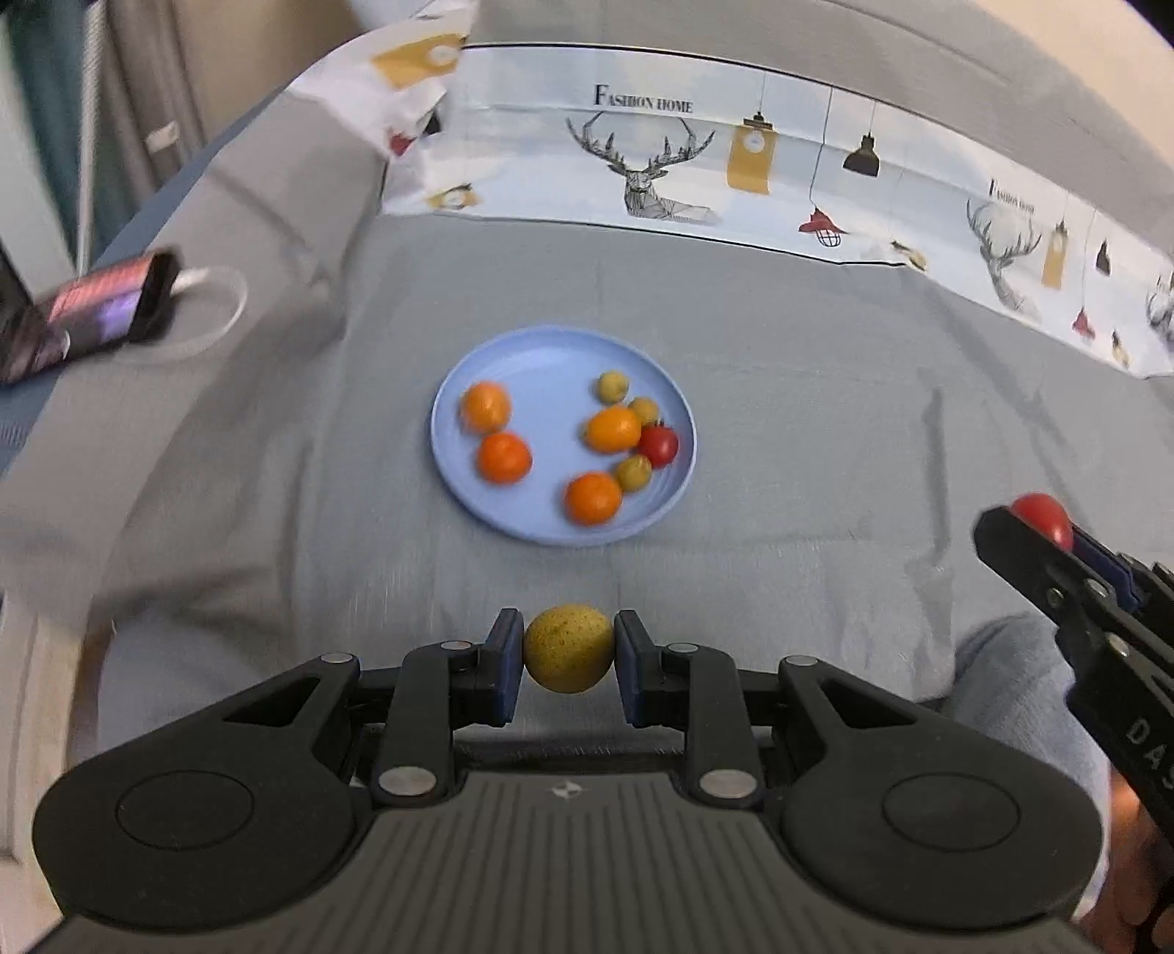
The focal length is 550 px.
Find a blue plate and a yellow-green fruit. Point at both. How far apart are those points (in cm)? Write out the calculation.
Blue plate: pixel (514, 360), depth ~ 43.5 cm
Yellow-green fruit: pixel (567, 648), depth ~ 12.4 cm
Gap across the image ~ 15.0 cm
Depth gap = 43.5 - 12.4 = 31.1 cm
Straight-line distance = sqrt(gap across the image**2 + depth gap**2) = sqrt(15.0**2 + 31.1**2) = 34.5 cm
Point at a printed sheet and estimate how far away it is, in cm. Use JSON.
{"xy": [734, 169], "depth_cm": 62.5}
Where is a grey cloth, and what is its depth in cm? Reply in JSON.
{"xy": [808, 412], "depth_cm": 45.9}
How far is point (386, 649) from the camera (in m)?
0.322
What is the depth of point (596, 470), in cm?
39.9
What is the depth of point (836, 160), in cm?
58.9
